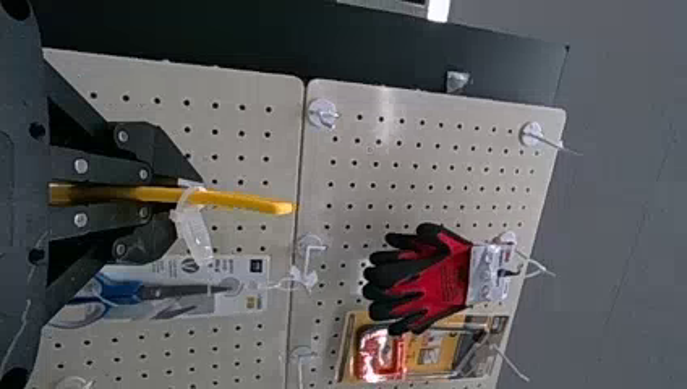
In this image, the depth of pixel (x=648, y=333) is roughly 1.726 metres.
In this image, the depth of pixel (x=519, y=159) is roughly 0.525 metres.
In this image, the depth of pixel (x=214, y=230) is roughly 0.423 metres.
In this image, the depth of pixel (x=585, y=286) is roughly 1.504 metres.
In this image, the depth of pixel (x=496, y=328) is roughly 0.564 metres.
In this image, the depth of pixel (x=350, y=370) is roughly 0.507 metres.
